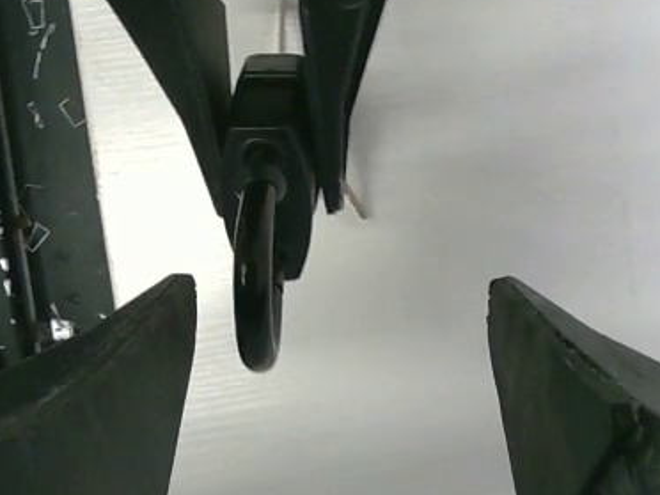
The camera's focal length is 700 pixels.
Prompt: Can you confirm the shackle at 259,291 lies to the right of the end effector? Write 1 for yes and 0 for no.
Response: 0

